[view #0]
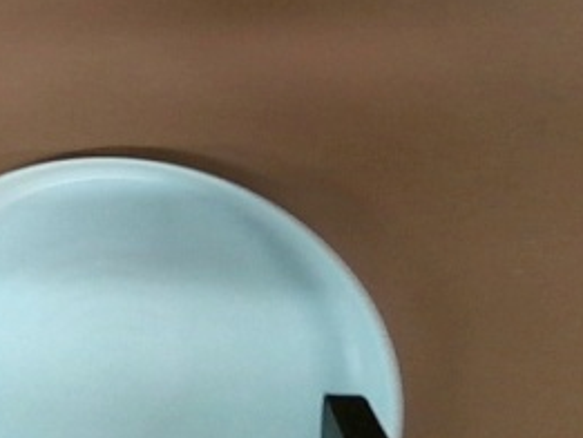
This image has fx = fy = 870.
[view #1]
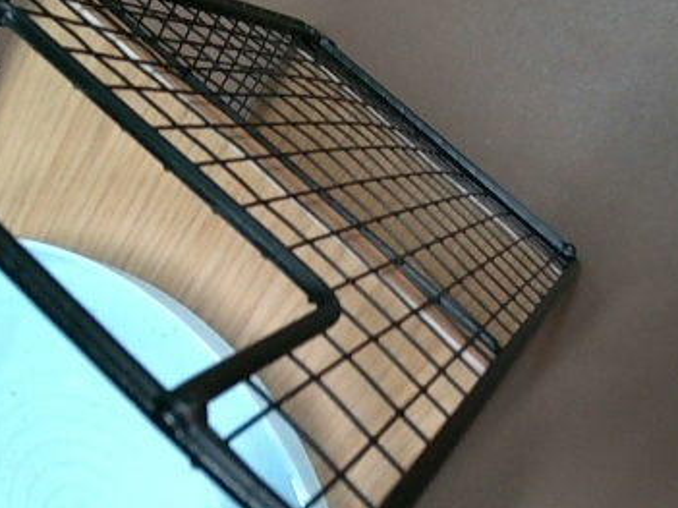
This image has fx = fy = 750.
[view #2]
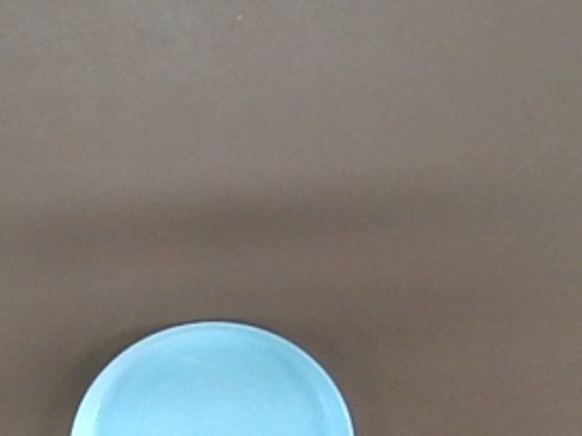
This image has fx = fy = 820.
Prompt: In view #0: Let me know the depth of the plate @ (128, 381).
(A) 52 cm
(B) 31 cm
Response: (B) 31 cm

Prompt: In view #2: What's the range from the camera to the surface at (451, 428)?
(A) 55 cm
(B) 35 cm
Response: (A) 55 cm

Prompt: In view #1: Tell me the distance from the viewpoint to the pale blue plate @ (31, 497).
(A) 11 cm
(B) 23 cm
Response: (B) 23 cm

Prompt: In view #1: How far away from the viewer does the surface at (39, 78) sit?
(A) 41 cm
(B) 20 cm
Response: (B) 20 cm

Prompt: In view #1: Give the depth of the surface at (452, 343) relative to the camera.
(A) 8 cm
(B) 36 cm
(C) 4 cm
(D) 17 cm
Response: (D) 17 cm

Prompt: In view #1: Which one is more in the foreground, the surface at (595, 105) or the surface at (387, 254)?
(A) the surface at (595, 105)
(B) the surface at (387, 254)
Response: (B) the surface at (387, 254)

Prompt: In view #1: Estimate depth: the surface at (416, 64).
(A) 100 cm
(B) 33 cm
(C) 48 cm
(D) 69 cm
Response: (B) 33 cm

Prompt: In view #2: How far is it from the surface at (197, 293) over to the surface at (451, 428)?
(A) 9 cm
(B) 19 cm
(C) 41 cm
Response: (B) 19 cm

